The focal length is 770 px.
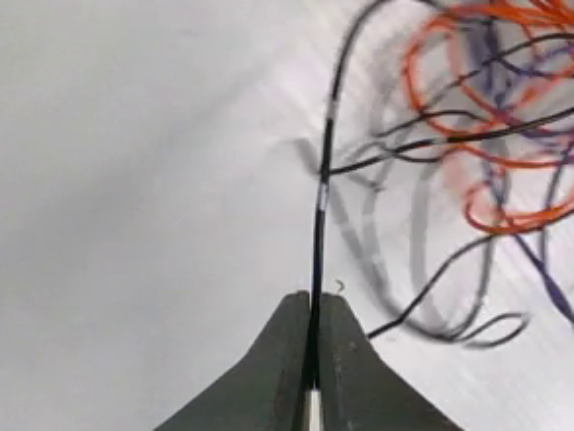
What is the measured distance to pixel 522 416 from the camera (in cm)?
25.9

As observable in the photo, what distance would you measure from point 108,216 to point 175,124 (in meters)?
0.035

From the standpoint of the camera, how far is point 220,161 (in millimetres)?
241

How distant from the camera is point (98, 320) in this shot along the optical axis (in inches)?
9.60

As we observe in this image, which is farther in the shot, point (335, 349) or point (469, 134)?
point (469, 134)

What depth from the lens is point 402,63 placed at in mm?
241

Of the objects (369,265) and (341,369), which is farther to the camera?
(369,265)

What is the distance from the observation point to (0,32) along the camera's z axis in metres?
0.233

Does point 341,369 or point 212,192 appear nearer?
point 341,369

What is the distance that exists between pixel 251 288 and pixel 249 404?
0.513 ft

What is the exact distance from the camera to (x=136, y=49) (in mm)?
236

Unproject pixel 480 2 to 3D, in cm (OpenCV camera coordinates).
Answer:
(6.0, -6.7, 24.1)

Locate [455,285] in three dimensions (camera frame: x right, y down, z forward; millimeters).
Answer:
(54, 23, 251)

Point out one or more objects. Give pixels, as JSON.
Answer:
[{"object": "black cable", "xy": [330, 136]}]

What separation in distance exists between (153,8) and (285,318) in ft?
0.459

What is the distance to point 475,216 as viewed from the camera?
0.814 ft

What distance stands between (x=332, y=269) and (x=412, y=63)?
7.0 cm

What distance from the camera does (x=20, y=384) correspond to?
245 millimetres
